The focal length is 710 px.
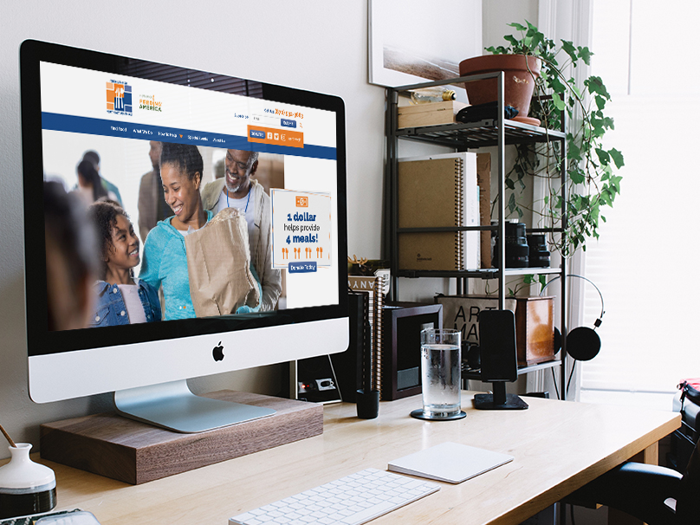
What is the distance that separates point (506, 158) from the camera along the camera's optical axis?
8.31 feet

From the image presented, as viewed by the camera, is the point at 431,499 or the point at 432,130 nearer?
the point at 431,499

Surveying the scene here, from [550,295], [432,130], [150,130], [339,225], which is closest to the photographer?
[150,130]

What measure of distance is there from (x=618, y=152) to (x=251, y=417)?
5.44 feet

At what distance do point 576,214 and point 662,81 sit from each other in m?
0.54

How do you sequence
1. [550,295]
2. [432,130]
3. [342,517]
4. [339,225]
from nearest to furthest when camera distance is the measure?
[342,517] < [339,225] < [432,130] < [550,295]

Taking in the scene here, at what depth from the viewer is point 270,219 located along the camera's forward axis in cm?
136

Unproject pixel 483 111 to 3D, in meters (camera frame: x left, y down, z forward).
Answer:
(-0.38, -0.43, 2.06)

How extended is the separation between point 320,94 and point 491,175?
48.9 inches

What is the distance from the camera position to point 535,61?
85.1 inches

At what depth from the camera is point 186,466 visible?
1.10 m

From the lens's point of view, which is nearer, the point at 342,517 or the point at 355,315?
the point at 342,517

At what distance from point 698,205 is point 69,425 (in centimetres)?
208

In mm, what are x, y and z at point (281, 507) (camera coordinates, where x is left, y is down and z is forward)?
(89, 317, 913)

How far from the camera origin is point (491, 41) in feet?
8.61

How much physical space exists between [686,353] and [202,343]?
182 cm

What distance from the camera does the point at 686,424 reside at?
2.07m

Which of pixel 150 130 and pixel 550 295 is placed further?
pixel 550 295

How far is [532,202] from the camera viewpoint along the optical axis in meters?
2.56

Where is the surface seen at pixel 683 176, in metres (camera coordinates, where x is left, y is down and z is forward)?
(-1.10, -0.28, 2.42)

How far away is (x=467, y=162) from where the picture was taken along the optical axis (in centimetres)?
209

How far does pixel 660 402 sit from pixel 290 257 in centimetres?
162

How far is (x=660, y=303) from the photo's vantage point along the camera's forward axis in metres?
2.44
